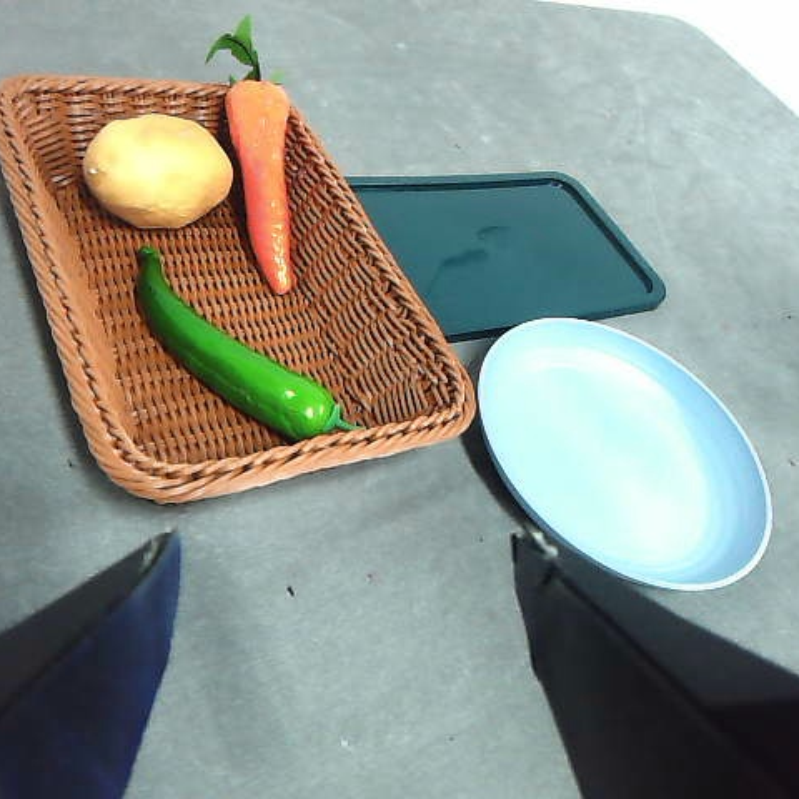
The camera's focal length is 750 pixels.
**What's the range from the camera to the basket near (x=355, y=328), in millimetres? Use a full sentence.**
The range from the camera to the basket near (x=355, y=328) is 437 mm.

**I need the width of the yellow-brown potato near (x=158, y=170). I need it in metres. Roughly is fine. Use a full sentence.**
To fit around the yellow-brown potato near (x=158, y=170), the fingers should spread 0.08 m.

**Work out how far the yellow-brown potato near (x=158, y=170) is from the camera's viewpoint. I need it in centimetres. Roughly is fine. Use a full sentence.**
The camera is separated from the yellow-brown potato near (x=158, y=170) by 42 cm.

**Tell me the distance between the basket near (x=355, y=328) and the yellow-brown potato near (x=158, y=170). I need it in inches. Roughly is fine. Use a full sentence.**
A string stretched from the basket near (x=355, y=328) to the yellow-brown potato near (x=158, y=170) would measure 5 in.

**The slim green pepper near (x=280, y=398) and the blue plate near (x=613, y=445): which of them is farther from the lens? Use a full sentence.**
Between the blue plate near (x=613, y=445) and the slim green pepper near (x=280, y=398), the one that lies farther from the camera is the blue plate.

